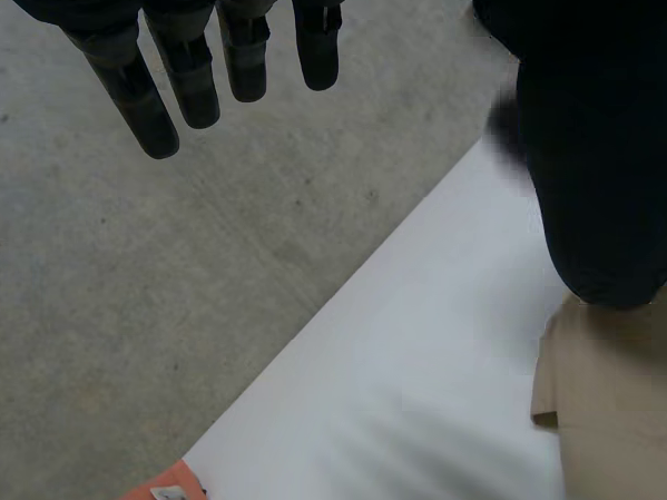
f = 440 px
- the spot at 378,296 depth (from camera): 60.2cm.
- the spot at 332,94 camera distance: 75.0cm.
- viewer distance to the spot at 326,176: 73.9cm.
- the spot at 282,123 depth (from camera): 71.1cm.
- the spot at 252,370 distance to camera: 67.1cm.
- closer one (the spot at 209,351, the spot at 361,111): The spot at 209,351.
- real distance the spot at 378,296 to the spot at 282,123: 32.5cm.
